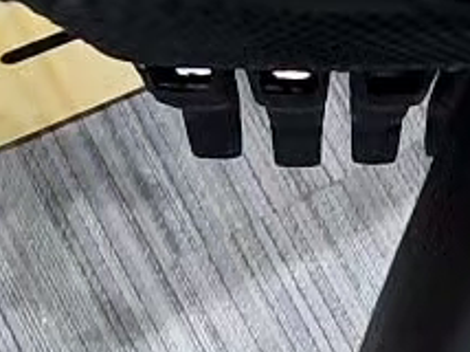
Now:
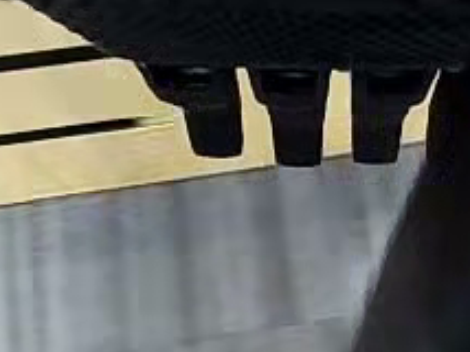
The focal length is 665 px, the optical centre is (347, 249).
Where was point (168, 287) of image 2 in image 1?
[271, 149]
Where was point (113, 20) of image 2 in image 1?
on the gripper
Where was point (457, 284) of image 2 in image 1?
on the gripper
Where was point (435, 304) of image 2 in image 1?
on the gripper
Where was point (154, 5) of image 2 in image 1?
on the gripper
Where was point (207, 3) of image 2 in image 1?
on the gripper
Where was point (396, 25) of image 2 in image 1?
on the gripper
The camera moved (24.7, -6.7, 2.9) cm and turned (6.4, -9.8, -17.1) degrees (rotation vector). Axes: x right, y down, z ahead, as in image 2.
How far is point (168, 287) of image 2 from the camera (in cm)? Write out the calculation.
In image 1: (271, 149)
Lens distortion: small
Corrected for the turn = (271, 149) rotated by (-6.4, 9.8, 17.1) degrees = (405, 222)
Parallax in x = 405 - 168 = 237 px
Pixels from centre = 405 - 347 = 58 px
Depth = (focal length * move right - pixels from centre * move ahead) / parallax = (665 * 24.7 - 58 * 2.9) / 237 = (16425.5 - 168.2) / 237 = 16257.3 / 237 = 68.6 cm
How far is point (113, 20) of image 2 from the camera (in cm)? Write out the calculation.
In image 1: it moves with the camera, so can't triangulate
Depth by eye ≈ 7.4 cm
